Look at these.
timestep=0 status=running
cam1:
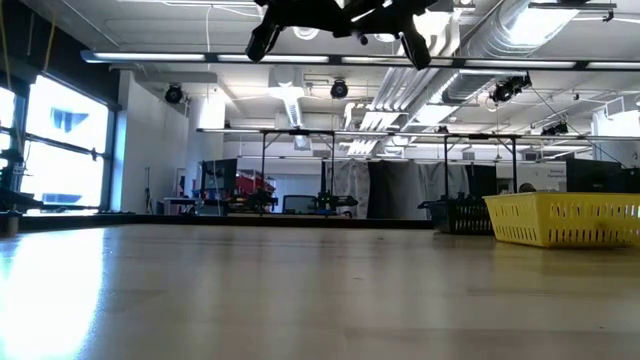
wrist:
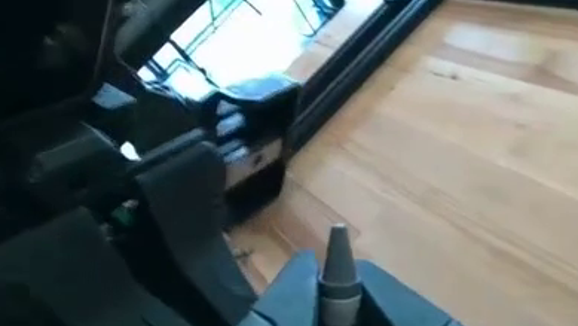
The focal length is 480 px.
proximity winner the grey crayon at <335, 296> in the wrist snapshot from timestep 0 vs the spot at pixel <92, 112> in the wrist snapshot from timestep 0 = The grey crayon at <335, 296> in the wrist snapshot from timestep 0
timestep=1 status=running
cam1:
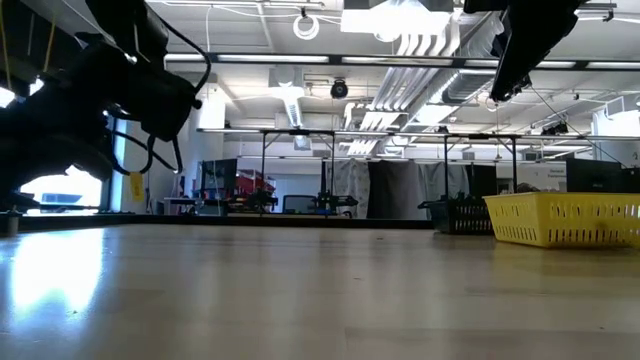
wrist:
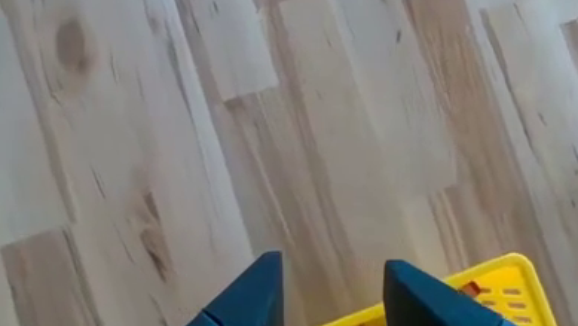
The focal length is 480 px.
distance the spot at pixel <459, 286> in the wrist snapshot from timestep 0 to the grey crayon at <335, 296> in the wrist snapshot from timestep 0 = 312 mm
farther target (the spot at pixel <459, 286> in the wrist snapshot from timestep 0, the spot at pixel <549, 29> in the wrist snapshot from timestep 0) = The spot at pixel <549, 29> in the wrist snapshot from timestep 0
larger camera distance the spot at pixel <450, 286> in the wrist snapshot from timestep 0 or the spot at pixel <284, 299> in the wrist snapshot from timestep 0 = The spot at pixel <450, 286> in the wrist snapshot from timestep 0
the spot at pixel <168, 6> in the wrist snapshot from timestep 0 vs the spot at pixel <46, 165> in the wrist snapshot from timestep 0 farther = The spot at pixel <168, 6> in the wrist snapshot from timestep 0
